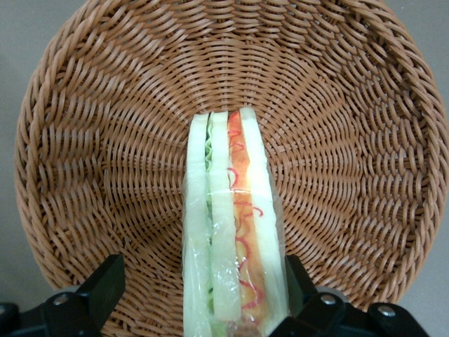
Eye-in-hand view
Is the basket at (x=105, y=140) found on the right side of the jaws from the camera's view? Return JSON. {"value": false}
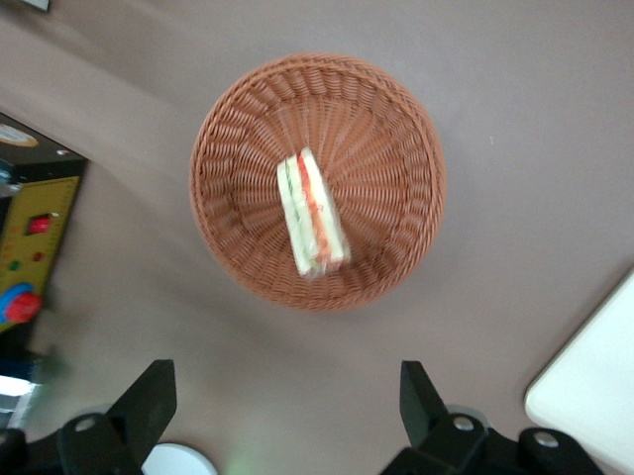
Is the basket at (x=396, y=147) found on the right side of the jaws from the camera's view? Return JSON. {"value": true}
